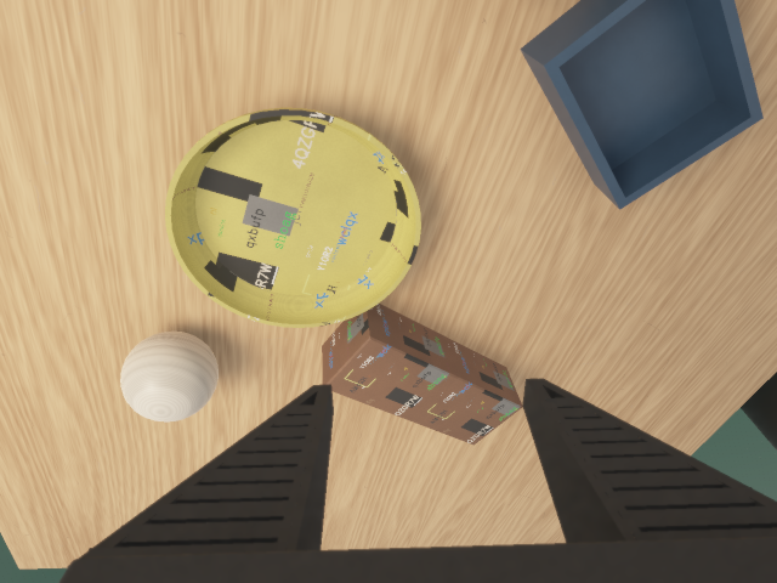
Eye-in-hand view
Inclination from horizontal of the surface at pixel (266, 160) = 0 degrees
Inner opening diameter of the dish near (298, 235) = 3.8 in
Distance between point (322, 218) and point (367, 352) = 2.6 in
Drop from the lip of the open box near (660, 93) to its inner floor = 0.8 in
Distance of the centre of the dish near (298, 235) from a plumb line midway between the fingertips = 1.4 in
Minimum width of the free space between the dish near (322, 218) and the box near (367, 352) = 0.2 in
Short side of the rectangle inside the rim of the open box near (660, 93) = 2.0 in
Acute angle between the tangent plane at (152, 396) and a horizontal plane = 24 degrees
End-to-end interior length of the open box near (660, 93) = 2.5 in
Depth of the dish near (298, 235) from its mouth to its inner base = 0.6 in
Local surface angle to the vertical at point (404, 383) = 90 degrees
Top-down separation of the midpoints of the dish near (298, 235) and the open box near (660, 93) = 5.6 in
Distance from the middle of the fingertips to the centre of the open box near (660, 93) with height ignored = 4.2 in
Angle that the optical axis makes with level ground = 51 degrees
